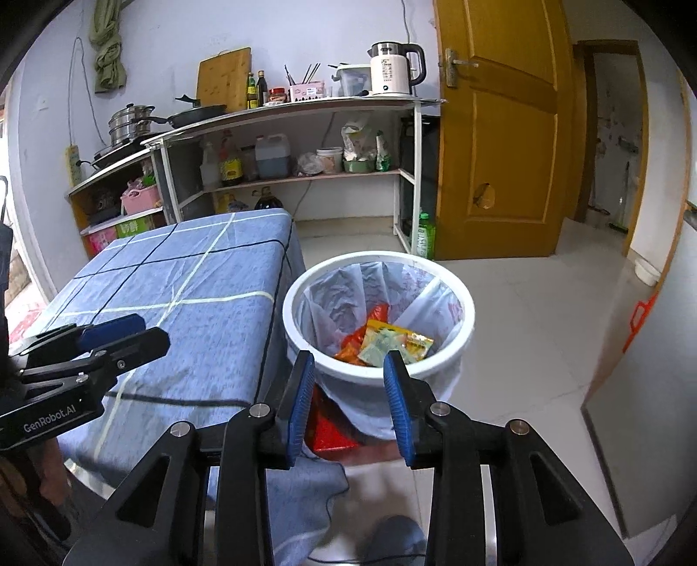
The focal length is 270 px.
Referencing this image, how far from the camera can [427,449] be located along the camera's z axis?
64 mm

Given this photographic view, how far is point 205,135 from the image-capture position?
40.22 inches

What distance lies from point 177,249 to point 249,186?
0.909 metres

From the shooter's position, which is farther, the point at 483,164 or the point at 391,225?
the point at 391,225

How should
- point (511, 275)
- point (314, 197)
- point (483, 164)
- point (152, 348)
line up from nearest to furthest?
point (152, 348)
point (483, 164)
point (511, 275)
point (314, 197)

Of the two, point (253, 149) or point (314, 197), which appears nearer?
point (253, 149)

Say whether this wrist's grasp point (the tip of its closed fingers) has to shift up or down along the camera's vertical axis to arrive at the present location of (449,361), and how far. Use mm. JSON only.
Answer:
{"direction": "down", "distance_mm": 33}

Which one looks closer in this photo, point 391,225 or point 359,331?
point 359,331

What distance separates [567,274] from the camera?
3.546 feet

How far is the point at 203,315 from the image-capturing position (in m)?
0.289

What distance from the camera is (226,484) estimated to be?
0.152 ft

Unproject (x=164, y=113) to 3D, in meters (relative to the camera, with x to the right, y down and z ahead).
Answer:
(-1.030, -1.013, 0.987)

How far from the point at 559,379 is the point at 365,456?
0.641 m

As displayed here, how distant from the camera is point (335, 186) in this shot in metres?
1.344

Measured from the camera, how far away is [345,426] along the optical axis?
18.12 inches

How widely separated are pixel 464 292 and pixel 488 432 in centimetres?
28.8

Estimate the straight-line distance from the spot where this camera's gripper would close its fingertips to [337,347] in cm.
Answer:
33.0

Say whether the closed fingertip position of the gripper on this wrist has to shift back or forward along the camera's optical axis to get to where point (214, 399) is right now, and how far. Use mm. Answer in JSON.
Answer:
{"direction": "forward", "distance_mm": 64}

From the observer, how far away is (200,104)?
0.860m

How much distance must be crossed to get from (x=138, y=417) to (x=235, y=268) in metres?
0.260

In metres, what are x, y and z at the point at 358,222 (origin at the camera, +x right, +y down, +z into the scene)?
(0.065, -0.394, 1.461)

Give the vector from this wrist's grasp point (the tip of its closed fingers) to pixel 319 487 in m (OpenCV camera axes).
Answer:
(-0.029, 0.159, 0.087)

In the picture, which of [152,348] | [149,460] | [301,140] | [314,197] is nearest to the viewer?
[149,460]

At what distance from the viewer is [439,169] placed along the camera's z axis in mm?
995

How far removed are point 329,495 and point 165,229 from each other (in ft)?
2.269

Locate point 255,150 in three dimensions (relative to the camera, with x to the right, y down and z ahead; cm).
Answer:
(-42.9, -66.5, 107.8)

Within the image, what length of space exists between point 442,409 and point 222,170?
1.364 meters
